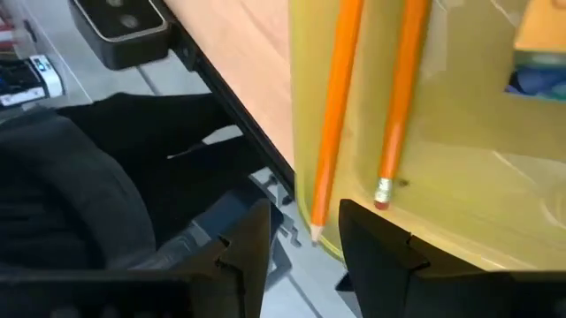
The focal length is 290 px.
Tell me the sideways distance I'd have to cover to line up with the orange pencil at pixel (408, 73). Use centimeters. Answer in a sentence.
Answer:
The side-to-side move that centers the gripper on the orange pencil at pixel (408, 73) is 3.6 cm right.
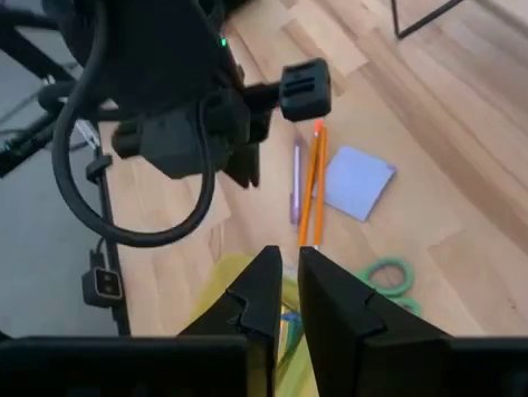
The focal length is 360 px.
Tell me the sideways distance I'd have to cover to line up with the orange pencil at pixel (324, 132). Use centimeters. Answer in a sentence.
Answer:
The side-to-side move that centers the gripper on the orange pencil at pixel (324, 132) is 7.5 cm right.
